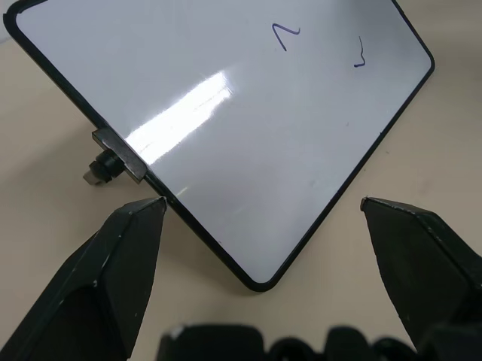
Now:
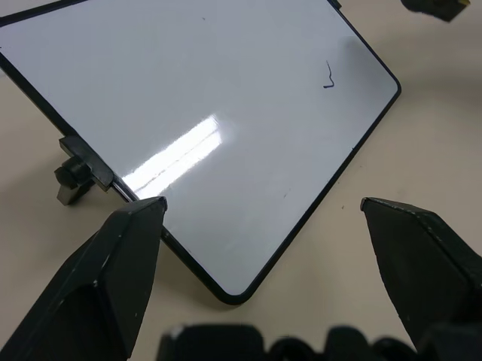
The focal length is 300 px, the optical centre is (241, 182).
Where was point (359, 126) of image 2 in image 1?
[389, 109]
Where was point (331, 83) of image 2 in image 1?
[362, 62]
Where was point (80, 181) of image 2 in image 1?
[114, 174]
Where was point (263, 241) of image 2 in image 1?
[289, 230]
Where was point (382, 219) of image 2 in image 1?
on the gripper
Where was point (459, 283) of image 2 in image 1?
on the gripper
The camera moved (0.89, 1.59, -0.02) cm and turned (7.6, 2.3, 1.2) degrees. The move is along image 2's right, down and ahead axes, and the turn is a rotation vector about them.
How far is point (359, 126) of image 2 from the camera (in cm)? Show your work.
Same point in image 1: (389, 109)
Lens distortion: small
Corrected for the turn = (389, 109) rotated by (-7.6, -2.3, -1.2) degrees = (370, 148)
Parallax in y = 148 - 126 = 22 px
Pixels from centre = 148 - 182 = -34 px
Depth = (focal length × move down - pixels from centre × move ahead) / parallax = (300 × 1.59 - (-34) × (-0.02)) / 22 = (477 - 0.68) / 22 = 476.32 / 22 = 21.7 cm
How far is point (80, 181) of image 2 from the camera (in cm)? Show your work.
Same point in image 1: (114, 174)
Lens distortion: small
Corrected for the turn = (114, 174) rotated by (-7.6, -2.3, -1.2) degrees = (99, 217)
Parallax in y = 217 - 181 = 36 px
Pixels from centre = 217 - 182 = 35 px
Depth = (focal length × move down - pixels from centre × move ahead) / parallax = (300 × 1.59 - 35 × (-0.02)) / 36 = (477 - (-0.7)) / 36 = 477.7 / 36 = 13.3 cm
